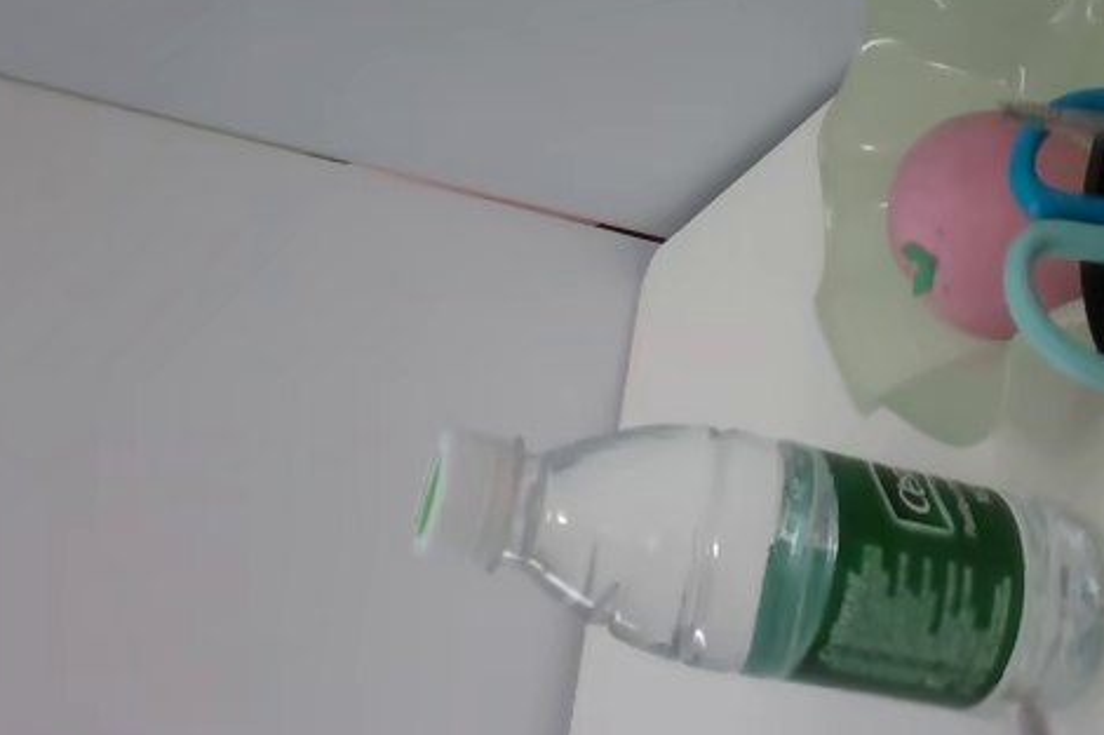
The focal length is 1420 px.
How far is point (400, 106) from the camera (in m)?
0.756
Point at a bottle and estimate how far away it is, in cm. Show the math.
Location: (724, 548)
Endpoints: (742, 671), (791, 444)
Apparent size = √((791 - 742)² + (671 - 444)²) = 232 px
True size ≈ 5.6 cm
Depth = focal length · true size / apparent size = 1420 · 5.6 / 232 = 34.3 cm
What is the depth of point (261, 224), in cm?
81.5
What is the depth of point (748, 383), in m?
0.669
